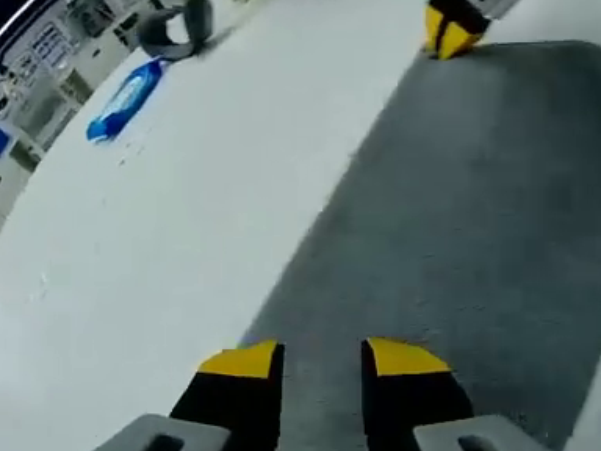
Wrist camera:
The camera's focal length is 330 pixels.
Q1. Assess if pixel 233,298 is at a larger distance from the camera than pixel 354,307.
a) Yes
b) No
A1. a)

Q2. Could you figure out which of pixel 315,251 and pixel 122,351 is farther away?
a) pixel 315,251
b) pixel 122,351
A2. b)

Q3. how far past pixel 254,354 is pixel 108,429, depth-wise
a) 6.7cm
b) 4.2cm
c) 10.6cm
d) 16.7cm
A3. c)

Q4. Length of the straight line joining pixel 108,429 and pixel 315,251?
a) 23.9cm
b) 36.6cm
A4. a)

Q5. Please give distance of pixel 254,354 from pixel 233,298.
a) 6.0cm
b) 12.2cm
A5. b)

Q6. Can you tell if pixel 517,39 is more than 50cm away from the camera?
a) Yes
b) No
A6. b)

